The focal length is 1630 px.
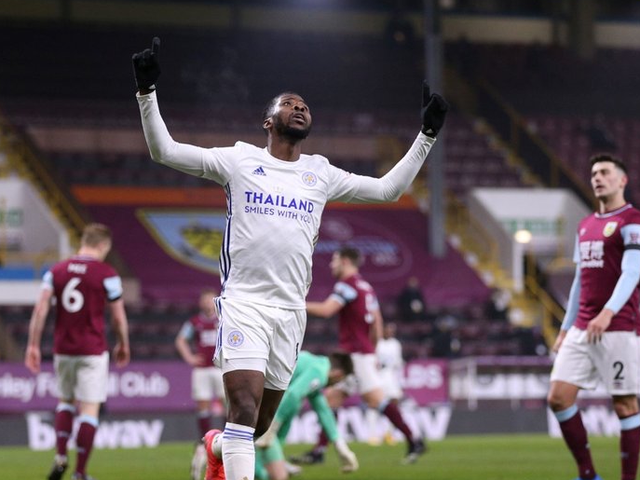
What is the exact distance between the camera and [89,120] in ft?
123

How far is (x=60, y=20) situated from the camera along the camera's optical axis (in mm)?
39507

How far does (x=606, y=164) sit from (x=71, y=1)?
1197 inches

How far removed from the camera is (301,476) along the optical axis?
1559 centimetres

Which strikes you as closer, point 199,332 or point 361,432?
point 199,332

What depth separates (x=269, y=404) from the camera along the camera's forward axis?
8.43 meters

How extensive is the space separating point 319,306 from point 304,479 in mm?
1796

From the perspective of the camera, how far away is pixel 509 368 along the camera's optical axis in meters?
30.4

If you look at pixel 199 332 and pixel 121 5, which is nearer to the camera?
pixel 199 332

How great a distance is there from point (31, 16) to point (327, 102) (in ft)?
24.6

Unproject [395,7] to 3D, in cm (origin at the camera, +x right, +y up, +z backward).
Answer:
(201, 619, -4348)

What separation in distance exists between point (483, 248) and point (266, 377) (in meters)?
29.8

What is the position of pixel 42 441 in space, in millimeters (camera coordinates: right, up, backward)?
(-4386, -3179, -25700)

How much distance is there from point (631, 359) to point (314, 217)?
3479 millimetres

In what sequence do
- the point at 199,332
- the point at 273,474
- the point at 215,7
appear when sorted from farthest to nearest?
the point at 215,7, the point at 199,332, the point at 273,474

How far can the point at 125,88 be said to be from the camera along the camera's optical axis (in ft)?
129

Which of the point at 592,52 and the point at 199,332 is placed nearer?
the point at 199,332

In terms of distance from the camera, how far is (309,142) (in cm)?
3861

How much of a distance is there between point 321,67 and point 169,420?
16557mm

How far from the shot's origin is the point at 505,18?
4423cm

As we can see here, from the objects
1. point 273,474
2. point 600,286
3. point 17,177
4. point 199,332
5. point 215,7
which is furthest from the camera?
point 215,7

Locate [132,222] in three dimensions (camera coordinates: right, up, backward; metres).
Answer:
(-4.06, 0.38, -35.25)

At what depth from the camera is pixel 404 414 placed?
27840 mm
